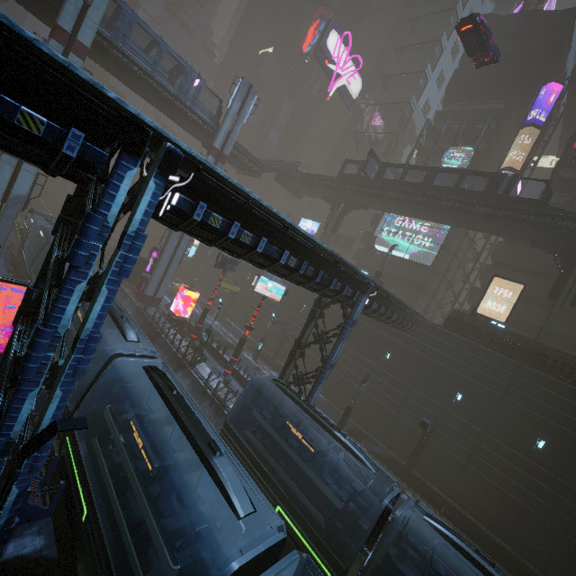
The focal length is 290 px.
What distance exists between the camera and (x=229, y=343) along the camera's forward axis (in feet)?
110

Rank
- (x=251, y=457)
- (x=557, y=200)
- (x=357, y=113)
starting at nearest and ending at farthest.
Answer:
1. (x=251, y=457)
2. (x=557, y=200)
3. (x=357, y=113)

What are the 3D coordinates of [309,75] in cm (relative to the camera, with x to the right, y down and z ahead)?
(519, -5224, 7069)

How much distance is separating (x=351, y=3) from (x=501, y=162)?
62.3 metres

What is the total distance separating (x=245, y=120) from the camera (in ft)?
108

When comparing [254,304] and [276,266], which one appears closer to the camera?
[276,266]

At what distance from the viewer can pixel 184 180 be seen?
26.4 ft

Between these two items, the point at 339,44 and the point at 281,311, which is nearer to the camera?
the point at 281,311

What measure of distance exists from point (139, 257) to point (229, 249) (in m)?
31.0

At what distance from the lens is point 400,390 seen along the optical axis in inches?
1054

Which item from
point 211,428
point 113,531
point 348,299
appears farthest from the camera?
point 211,428

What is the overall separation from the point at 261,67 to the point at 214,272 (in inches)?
2384

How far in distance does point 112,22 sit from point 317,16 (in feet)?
226

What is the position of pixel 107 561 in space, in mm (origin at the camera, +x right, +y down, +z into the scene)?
(-4562, 6906, 7281)

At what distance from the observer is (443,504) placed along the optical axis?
70.0 ft

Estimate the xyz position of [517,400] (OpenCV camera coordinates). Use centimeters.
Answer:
(1722, 849, 2166)

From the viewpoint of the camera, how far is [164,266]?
32562mm

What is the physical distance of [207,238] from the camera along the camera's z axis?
9.52m

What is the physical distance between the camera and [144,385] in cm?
1185

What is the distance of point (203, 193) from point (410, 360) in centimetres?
2525

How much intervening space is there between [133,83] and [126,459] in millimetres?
32802

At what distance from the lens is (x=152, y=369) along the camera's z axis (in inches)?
411

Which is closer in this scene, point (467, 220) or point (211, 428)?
point (211, 428)
